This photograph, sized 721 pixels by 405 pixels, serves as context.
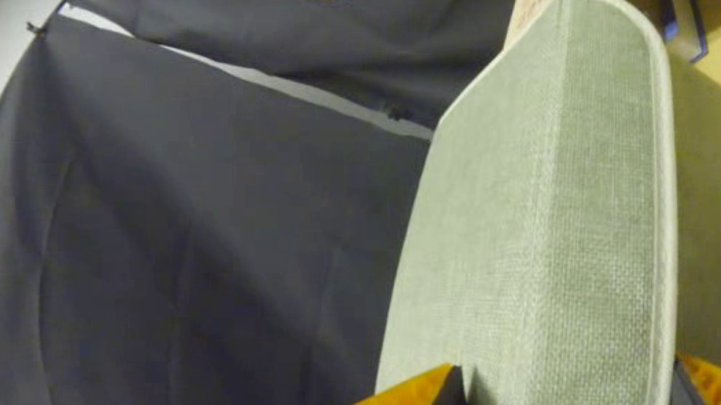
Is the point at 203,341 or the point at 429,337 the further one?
the point at 203,341

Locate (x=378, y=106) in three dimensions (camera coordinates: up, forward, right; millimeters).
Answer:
(260, 1067, 33)

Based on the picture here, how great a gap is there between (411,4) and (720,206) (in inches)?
28.31

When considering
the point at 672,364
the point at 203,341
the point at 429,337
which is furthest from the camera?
the point at 203,341

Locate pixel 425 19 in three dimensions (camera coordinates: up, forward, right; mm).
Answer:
(379, 762, 93)

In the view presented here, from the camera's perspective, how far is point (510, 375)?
0.402 feet

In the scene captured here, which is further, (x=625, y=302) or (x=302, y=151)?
(x=302, y=151)

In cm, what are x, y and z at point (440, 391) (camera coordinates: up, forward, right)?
(-6.8, 13.0, 2.0)

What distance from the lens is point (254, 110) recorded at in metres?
1.040

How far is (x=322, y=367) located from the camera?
1.017 m

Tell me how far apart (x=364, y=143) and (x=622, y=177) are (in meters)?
0.925

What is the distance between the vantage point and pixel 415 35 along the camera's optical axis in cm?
80.8

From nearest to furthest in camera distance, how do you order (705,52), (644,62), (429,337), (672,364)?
(672,364), (644,62), (429,337), (705,52)

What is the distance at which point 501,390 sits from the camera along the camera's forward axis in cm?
12.5

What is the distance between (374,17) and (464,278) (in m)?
0.761

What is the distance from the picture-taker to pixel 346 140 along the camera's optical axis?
1.041 metres

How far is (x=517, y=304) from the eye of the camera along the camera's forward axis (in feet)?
0.426

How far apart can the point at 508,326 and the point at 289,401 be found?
1.042 meters

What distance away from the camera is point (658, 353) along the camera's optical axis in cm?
10.8

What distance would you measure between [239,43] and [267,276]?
0.621 metres

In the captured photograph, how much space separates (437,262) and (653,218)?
0.377 feet

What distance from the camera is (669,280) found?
4.54 inches

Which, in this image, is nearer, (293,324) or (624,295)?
(624,295)
